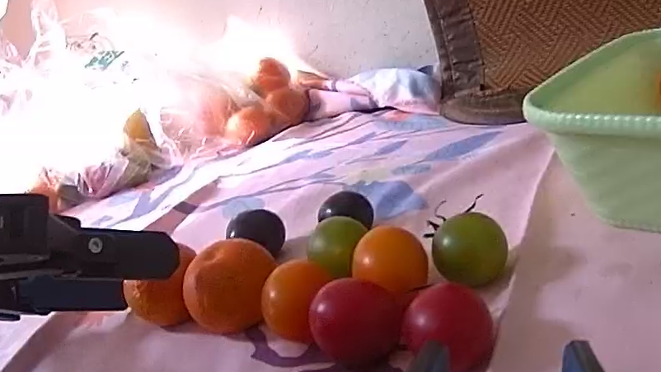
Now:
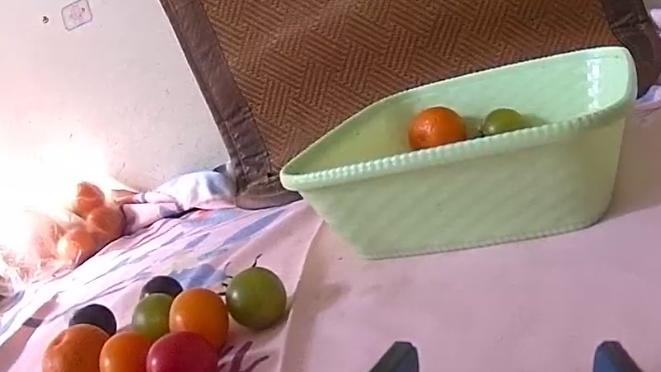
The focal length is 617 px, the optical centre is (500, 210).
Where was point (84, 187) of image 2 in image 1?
[268, 64]
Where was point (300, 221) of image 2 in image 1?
[521, 152]
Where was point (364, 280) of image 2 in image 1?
[607, 254]
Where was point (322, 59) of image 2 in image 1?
out of view
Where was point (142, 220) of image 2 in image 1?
[328, 109]
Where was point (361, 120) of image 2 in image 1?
[612, 51]
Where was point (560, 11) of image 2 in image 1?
out of view
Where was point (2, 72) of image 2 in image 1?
out of view
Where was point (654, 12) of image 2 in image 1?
out of view
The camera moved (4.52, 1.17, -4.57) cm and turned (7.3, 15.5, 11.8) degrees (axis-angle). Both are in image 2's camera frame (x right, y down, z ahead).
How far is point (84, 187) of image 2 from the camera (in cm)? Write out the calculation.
In image 1: (268, 64)
Lens distortion: too large to triangulate
Depth ≈ 48.8 cm
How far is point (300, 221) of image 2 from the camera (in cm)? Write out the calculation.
In image 1: (521, 152)
Lens distortion: too large to triangulate
Depth ≈ 36.9 cm
